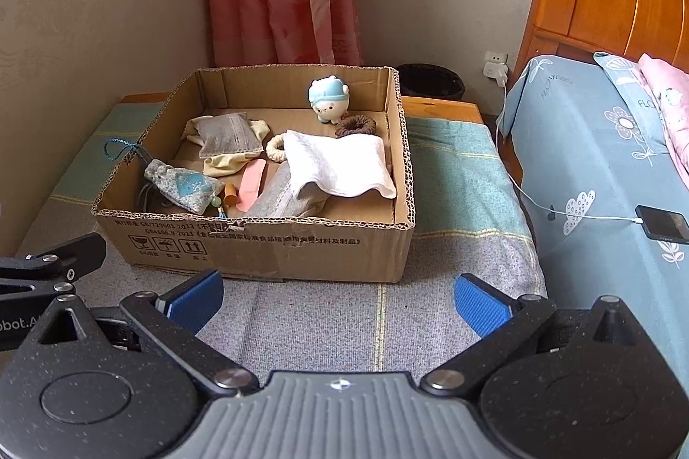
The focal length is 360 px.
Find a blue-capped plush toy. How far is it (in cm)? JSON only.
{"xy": [329, 93], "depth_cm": 39.3}
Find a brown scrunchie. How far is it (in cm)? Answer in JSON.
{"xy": [358, 124], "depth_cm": 40.9}
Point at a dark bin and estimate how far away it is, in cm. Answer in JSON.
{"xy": [420, 80], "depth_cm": 121.4}
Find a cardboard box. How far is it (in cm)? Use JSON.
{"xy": [358, 239], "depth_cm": 24.4}
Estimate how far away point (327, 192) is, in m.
0.306
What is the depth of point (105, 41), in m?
0.443
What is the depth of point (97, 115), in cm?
45.8
